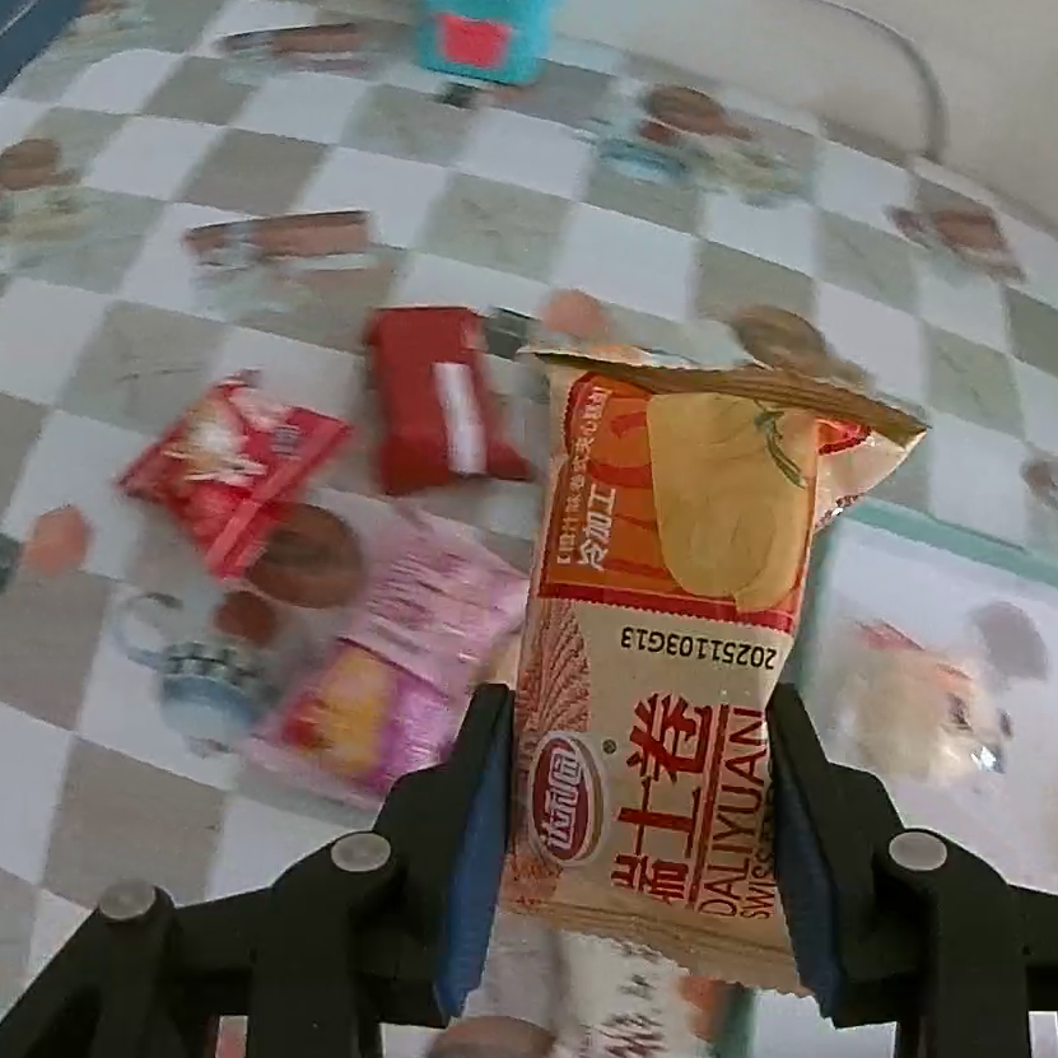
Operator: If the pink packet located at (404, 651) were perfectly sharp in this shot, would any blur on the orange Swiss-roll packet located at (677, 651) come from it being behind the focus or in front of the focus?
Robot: in front of the focus
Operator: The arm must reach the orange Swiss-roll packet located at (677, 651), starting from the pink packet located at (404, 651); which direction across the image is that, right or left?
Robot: right
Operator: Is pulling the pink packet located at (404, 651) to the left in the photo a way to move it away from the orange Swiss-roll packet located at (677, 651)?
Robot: yes
